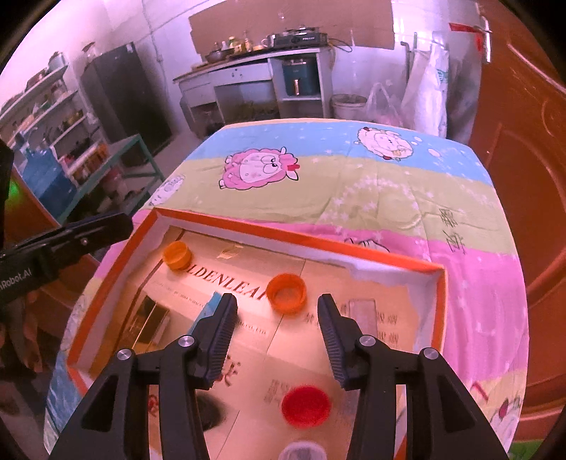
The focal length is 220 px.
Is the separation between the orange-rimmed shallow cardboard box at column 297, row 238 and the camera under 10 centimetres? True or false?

False

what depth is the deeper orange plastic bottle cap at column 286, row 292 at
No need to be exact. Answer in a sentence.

The deeper orange plastic bottle cap at column 286, row 292 is at a depth of 17 centimetres.

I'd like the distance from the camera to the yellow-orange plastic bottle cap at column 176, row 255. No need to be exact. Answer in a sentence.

The z-distance from the camera to the yellow-orange plastic bottle cap at column 176, row 255 is 21 centimetres.

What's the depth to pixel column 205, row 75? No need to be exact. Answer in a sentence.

The camera's distance to pixel column 205, row 75 comes out to 122 centimetres.

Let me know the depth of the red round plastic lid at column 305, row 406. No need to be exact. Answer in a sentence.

The scene depth at the red round plastic lid at column 305, row 406 is 11 centimetres.

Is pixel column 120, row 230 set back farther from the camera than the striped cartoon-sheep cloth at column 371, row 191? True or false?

False

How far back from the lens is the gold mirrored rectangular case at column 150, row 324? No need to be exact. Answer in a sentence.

The camera's distance to the gold mirrored rectangular case at column 150, row 324 comes out to 16 centimetres.

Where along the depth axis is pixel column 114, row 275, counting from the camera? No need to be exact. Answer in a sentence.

The depth of pixel column 114, row 275 is 19 centimetres.

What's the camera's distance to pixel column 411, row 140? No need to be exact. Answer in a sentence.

The distance from the camera to pixel column 411, row 140 is 29 centimetres.

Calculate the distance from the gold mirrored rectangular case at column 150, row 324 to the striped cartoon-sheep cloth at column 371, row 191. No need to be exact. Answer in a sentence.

Going straight from the gold mirrored rectangular case at column 150, row 324 to the striped cartoon-sheep cloth at column 371, row 191 covers 26 centimetres.

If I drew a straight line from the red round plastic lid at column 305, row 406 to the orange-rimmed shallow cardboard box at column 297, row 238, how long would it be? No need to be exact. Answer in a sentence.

The orange-rimmed shallow cardboard box at column 297, row 238 lies at a distance from the red round plastic lid at column 305, row 406 of about 12 centimetres.

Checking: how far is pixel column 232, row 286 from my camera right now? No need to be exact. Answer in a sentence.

Relative to the camera, pixel column 232, row 286 sits at a depth of 18 centimetres.

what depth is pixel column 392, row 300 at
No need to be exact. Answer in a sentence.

By my estimate, pixel column 392, row 300 is 15 centimetres from the camera.

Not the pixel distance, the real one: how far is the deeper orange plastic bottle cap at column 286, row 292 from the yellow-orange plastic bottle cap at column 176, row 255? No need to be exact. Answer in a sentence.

The direct distance between the deeper orange plastic bottle cap at column 286, row 292 and the yellow-orange plastic bottle cap at column 176, row 255 works out to 12 centimetres.

